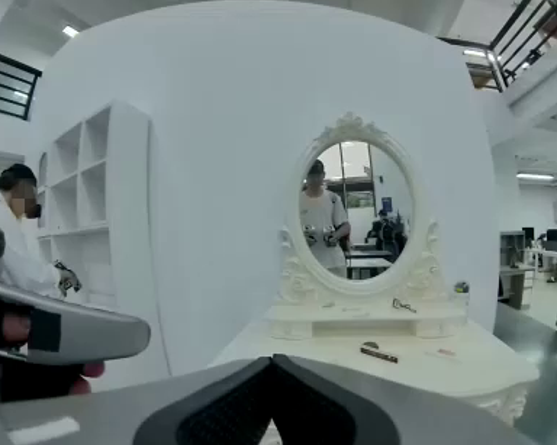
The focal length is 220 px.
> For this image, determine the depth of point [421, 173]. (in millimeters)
776
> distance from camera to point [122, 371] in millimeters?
762
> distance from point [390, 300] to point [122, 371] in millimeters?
1250
